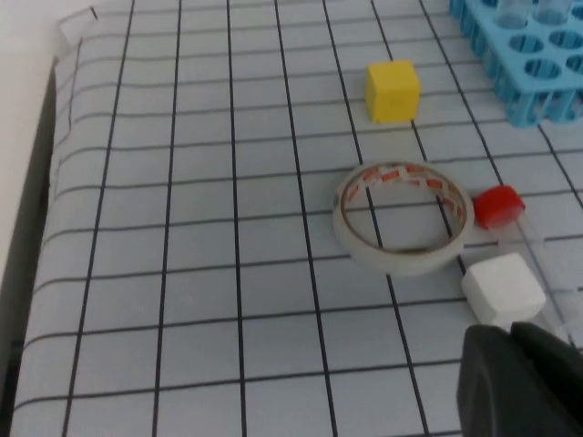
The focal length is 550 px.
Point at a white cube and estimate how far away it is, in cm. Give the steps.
Location: (503, 285)
Opposite edges: (470, 307), (535, 277)
Apparent span = sqrt((535 - 470)^2 + (307 - 277)^2) = 72 px
Physical span ≈ 4.2 cm
Depth = focal length * physical span / apparent span = 550 * 4.2 / 72 = 32.1 cm
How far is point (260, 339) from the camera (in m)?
0.342
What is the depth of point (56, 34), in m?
0.642
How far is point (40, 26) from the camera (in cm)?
63.4
